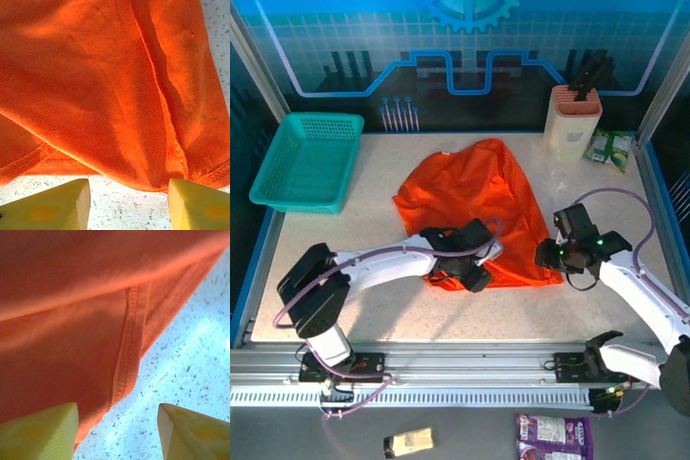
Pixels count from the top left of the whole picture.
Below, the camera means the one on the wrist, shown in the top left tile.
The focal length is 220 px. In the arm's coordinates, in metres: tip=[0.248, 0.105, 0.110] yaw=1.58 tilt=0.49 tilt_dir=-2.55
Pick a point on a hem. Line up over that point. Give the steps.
Hem: pixel (223, 169)
Where the gripper would land: (156, 149)
Gap right in the image ≈ 0.047 m
Gap up in the image ≈ -0.012 m
Image right, in the arm's axes = (cos(yaw), sin(yaw)) = (cos(1.58), sin(1.58)) = (-0.009, 1.000)
Image up, in the arm's axes = (-sin(yaw), cos(yaw)) = (-1.000, -0.009)
Move = gap right × image right + gap up × image up = 0.047 × (-0.009, 1.000) + (-0.012) × (-1.000, -0.009) = (0.012, 0.047) m
Goal = tip + move = (0.248, 0.105) + (0.012, 0.047) = (0.260, 0.152) m
Distance to move = √(0.012² + 0.047²) = 0.049 m
Lined up to begin with (within 0.02 m)? 0.049 ≥ 0.02, so no
